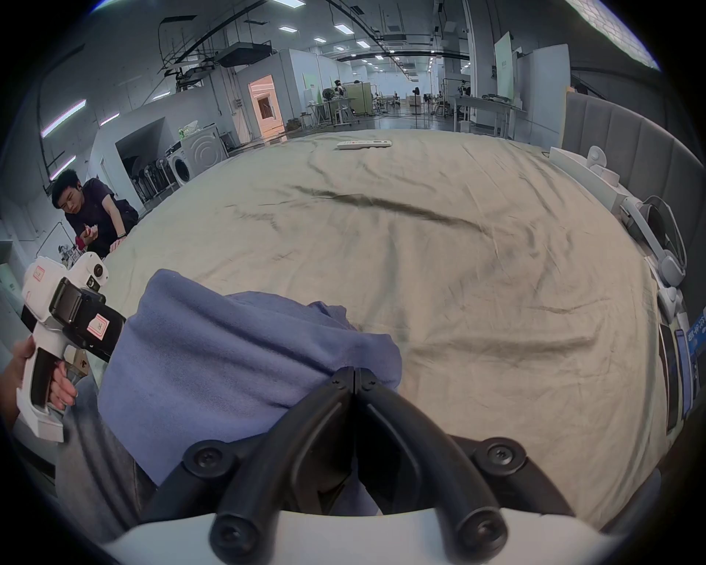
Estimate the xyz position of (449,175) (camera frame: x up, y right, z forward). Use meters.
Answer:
(0.193, 0.175, 0.320)

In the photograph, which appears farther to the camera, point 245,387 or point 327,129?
point 327,129

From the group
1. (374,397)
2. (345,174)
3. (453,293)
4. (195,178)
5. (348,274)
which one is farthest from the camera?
(195,178)

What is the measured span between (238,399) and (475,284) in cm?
19.2

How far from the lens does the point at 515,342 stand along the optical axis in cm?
12.0

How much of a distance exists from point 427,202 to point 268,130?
7.88 metres

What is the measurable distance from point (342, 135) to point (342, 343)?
2.879 ft

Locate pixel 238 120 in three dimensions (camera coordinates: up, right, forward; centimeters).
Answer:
(541.6, -380.0, 490.3)

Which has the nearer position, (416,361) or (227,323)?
(227,323)

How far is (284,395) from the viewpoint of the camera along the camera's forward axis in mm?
100

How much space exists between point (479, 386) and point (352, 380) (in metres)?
0.09

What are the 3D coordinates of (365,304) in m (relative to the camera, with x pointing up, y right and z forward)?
(-0.017, 0.010, 0.162)

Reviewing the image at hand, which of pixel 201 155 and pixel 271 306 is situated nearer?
pixel 271 306

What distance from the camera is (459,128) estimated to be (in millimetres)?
2578

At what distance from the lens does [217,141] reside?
192.1 cm

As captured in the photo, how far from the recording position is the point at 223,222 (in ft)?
1.01

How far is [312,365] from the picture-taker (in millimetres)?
107

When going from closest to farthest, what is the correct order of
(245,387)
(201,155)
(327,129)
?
(245,387), (201,155), (327,129)

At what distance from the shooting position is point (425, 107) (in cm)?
442.5

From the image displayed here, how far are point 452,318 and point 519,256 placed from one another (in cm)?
12.1

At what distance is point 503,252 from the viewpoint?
0.593ft

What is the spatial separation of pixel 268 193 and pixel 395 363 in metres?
0.37

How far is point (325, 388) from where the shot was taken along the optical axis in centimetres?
8.2
